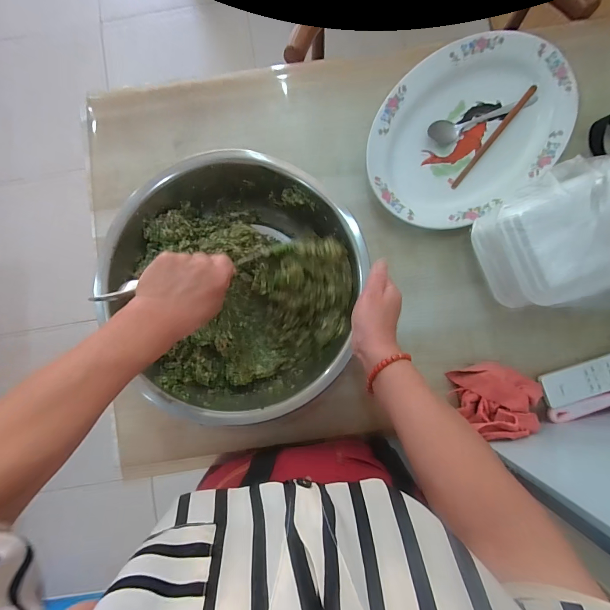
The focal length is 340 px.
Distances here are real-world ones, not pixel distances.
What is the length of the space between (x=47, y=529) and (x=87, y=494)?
0.056m

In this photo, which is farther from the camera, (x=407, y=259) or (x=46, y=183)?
(x=46, y=183)

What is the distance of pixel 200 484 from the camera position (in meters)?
0.538

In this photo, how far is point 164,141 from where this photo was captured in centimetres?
56.8

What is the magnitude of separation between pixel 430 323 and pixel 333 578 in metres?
0.422

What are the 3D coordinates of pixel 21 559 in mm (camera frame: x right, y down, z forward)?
(-165, 148, 201)

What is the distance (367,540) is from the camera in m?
0.237

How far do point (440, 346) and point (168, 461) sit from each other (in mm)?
468

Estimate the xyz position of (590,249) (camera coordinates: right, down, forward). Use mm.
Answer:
(334, -65, 403)

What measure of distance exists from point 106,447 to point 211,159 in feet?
1.468

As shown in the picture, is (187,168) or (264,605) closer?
(264,605)

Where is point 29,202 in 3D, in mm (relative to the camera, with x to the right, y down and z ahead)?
(-1139, -423, 1424)

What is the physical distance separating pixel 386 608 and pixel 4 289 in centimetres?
179.1

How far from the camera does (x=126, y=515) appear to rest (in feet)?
1.690

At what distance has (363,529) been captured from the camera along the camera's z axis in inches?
9.66

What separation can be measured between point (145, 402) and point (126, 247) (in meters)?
0.245

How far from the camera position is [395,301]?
1.391 feet

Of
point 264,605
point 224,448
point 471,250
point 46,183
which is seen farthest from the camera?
point 46,183

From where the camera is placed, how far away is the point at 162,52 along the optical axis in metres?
1.510

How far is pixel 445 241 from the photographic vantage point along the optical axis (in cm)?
52.4

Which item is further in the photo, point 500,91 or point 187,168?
point 500,91

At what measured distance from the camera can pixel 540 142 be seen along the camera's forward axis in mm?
531

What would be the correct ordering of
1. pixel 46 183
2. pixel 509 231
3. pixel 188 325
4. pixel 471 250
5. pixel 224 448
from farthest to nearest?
pixel 46 183 > pixel 224 448 > pixel 471 250 > pixel 509 231 > pixel 188 325
